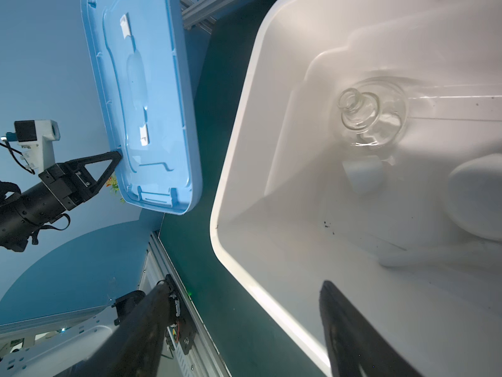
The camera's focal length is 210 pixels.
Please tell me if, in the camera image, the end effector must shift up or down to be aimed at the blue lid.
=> Go up to aim at the blue lid.
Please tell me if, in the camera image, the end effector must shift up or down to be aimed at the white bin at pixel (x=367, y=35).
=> Go up to aim at the white bin.
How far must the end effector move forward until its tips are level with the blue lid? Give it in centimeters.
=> Still 25.3 centimeters.
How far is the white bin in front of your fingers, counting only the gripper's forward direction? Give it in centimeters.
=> The white bin: 15.9 centimeters.
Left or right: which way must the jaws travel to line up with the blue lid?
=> Left.
